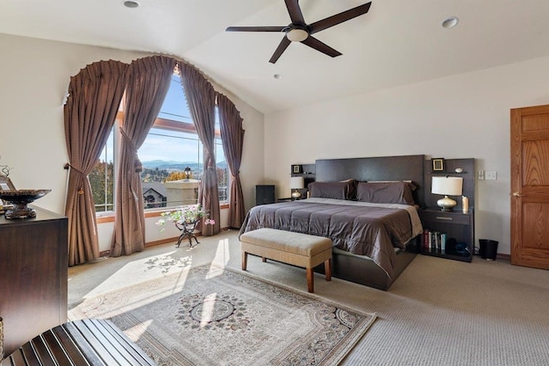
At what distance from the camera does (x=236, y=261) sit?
3642 millimetres

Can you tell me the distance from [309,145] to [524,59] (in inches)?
142

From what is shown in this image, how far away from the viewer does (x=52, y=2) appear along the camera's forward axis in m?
2.68

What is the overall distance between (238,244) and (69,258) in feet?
7.67

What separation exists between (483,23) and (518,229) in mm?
2632

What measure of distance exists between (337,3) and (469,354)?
3514 millimetres

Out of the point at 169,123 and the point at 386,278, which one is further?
the point at 169,123

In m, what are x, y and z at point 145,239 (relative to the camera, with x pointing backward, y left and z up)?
(-4.41, 2.16, -0.94)

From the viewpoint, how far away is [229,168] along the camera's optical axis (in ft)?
19.2

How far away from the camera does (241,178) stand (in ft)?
20.2

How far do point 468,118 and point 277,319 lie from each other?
406 centimetres

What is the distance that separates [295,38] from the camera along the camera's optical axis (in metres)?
2.97

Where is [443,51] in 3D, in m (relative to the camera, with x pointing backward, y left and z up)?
(-3.59, -2.30, 1.79)

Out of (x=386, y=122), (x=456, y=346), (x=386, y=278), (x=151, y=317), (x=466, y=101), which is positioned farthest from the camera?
(x=386, y=122)

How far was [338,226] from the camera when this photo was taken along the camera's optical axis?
9.90 feet

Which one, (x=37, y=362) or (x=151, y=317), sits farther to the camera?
(x=151, y=317)

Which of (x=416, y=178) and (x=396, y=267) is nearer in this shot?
(x=396, y=267)

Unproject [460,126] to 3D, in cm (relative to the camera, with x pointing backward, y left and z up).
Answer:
(-407, -289, 87)

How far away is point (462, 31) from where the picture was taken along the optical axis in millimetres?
3184

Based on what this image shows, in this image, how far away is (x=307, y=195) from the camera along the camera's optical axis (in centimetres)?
572

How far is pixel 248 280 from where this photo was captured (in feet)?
9.78

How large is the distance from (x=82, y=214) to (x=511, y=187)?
582cm

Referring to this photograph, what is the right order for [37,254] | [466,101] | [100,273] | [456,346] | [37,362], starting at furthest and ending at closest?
[466,101]
[100,273]
[456,346]
[37,254]
[37,362]
